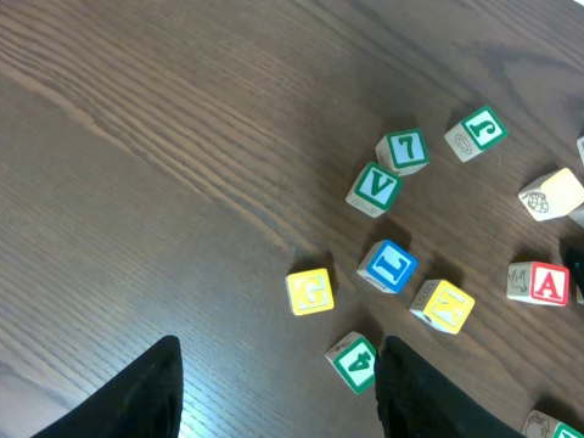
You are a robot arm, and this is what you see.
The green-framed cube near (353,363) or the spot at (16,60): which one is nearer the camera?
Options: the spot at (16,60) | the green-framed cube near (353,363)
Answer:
the green-framed cube near (353,363)
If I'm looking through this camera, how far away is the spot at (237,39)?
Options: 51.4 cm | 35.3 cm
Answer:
35.3 cm
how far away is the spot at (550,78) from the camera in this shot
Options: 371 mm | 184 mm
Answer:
371 mm
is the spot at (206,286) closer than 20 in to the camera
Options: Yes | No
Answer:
Yes
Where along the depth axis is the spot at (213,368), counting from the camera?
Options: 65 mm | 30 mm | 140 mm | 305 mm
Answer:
305 mm
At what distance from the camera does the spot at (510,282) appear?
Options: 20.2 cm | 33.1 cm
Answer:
33.1 cm
